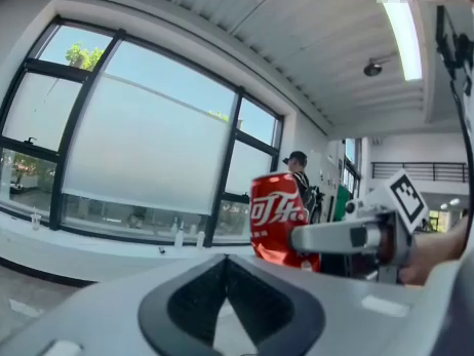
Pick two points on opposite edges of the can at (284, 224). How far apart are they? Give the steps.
Actual size: about 6.5 cm
Opposite edges: (250, 234), (307, 219)
Size in the image = sqrt((307 - 250)^2 + (234 - 219)^2) = 59 px
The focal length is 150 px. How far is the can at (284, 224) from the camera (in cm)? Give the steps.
Distance = focal length * actual size / size in the image = 150 * 6.5 / 59 = 16.5 cm
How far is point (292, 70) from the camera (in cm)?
162.4
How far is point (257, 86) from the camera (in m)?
1.779
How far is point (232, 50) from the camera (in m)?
1.398
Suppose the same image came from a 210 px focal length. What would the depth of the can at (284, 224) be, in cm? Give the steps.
Distance = focal length * actual size / size in the image = 210 * 6.5 / 59 = 23.1 cm
